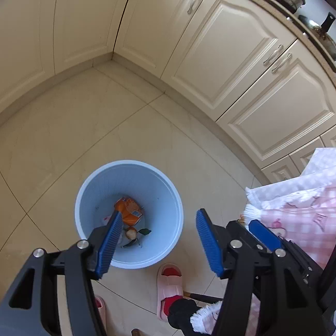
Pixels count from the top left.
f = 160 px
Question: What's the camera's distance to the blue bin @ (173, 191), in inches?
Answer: 14.8

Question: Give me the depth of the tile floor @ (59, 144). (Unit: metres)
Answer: 0.547

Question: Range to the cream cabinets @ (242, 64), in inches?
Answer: 21.2

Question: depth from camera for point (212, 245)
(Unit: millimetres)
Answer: 81

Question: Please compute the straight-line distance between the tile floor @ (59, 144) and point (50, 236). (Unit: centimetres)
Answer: 37.1

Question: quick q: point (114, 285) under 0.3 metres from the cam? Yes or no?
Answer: No.

